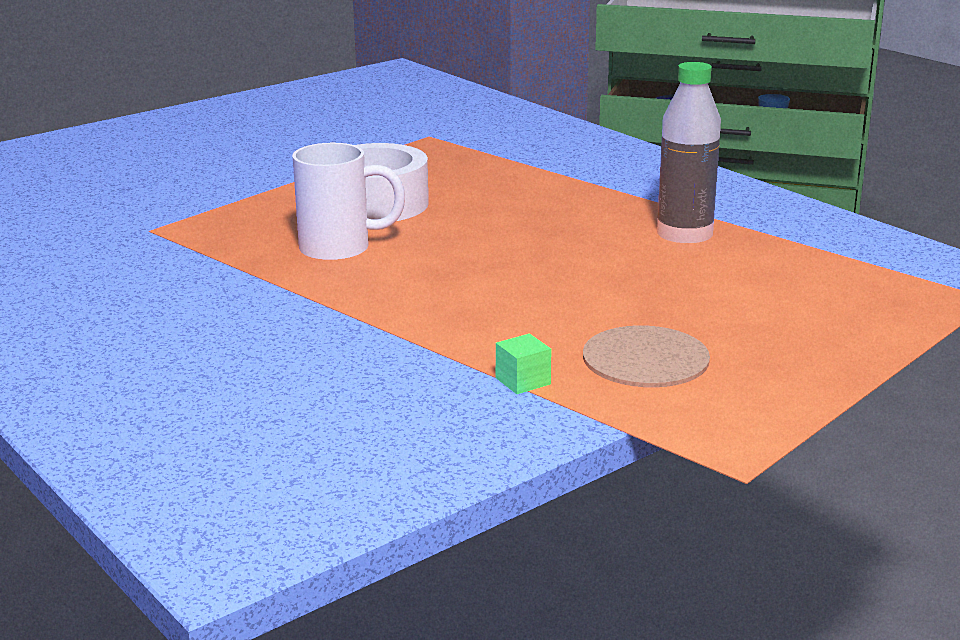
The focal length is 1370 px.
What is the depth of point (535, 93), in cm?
261.2
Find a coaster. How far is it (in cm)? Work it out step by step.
Position in the image: (646, 356)
Endpoints: (583, 352), (709, 359)
Size in pixels = √((709 − 583)² + (359 − 352)²) = 126 px
Physical size ≈ 9.9 cm
Distance = focal length × physical size / size in pixels = 1370 × 9.9 / 126 = 107.6 cm
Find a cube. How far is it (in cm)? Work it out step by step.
Position in the image: (523, 363)
Endpoints: (523, 335), (523, 392)
Size in pixels = 392 − 335 = 57 px
Physical size ≈ 4.5 cm
Distance = focal length × physical size / size in pixels = 1370 × 4.5 / 57 = 108.2 cm
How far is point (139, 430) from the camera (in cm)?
100.0
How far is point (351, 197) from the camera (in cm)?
126.1
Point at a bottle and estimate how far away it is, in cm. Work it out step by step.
Position in the image: (689, 158)
Endpoints: (684, 242), (695, 62)
Size in pixels = √((695 − 684)² + (242 − 62)²) = 180 px
Physical size ≈ 17.0 cm
Distance = focal length × physical size / size in pixels = 1370 × 17.0 / 180 = 129.4 cm
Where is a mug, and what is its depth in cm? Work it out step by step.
Position in the image: (337, 200)
Endpoints: (346, 144), (354, 255)
Size in pixels = √((354 − 346)² + (255 − 144)²) = 111 px
Physical size ≈ 10.6 cm
Distance = focal length × physical size / size in pixels = 1370 × 10.6 / 111 = 130.8 cm
